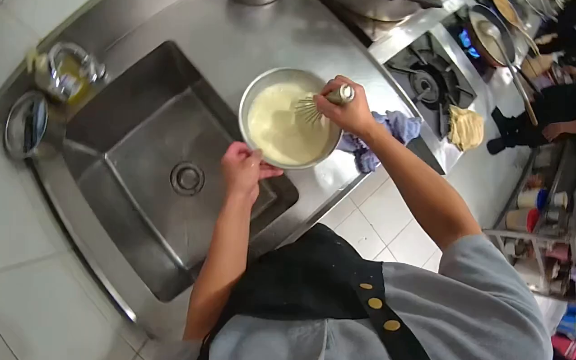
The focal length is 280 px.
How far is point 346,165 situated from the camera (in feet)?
2.065

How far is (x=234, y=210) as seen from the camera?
0.443 metres

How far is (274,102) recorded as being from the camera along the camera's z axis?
22.48 inches

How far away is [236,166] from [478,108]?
955mm

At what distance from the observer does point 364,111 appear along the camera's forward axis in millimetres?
455

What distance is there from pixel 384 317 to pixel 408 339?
0.042 m

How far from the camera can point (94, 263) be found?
503 mm

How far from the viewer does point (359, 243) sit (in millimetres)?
1514

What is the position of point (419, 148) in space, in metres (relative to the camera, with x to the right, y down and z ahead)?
(0.396, -0.092, 0.770)

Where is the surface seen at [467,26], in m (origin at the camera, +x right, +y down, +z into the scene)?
(0.730, -0.601, 0.820)

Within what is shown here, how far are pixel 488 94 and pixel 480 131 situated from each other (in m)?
0.201

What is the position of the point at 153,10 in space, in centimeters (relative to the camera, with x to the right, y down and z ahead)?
(-34.3, -44.0, 56.7)

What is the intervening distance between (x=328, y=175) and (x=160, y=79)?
1.837 feet

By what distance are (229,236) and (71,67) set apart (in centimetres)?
51.2

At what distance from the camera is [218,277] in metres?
0.395

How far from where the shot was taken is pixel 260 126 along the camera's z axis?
567mm

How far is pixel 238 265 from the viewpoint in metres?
0.424
